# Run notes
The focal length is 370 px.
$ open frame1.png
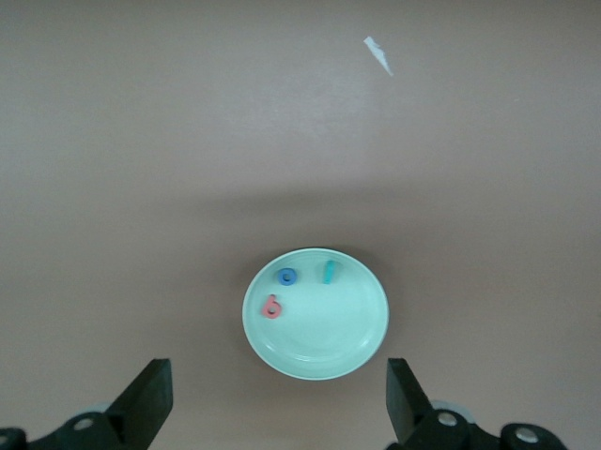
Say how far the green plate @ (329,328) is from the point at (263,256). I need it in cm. 14.2
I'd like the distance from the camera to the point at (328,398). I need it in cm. 55.6
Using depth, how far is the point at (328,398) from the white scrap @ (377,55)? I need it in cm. 49.0
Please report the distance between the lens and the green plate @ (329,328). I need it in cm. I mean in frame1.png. 52.3
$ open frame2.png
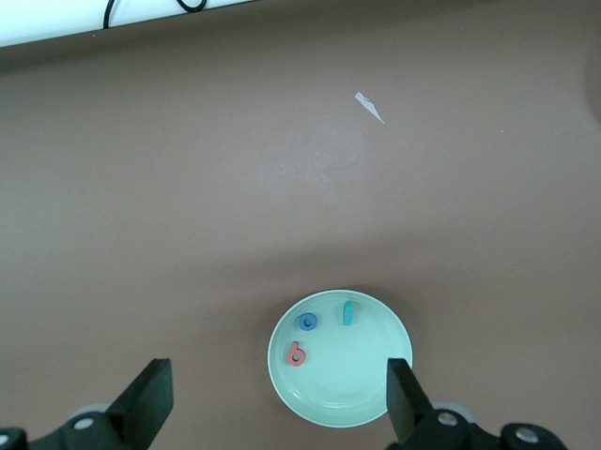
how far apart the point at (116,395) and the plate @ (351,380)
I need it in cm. 34.8
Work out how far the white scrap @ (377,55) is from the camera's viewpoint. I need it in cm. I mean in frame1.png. 44.1
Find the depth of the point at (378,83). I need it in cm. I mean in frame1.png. 45.0
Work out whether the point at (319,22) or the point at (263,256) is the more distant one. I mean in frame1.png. point at (263,256)
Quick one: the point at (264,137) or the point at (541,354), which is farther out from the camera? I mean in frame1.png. point at (541,354)
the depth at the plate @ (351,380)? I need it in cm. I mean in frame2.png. 51.8
